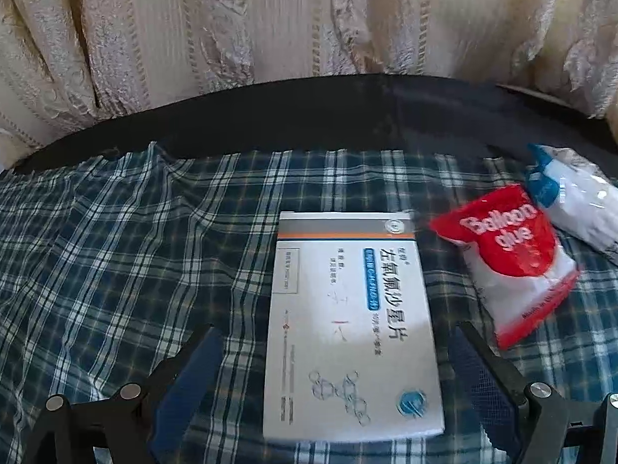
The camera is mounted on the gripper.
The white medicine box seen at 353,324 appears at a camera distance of 113 millimeters.
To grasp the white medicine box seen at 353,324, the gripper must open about 63 millimeters.
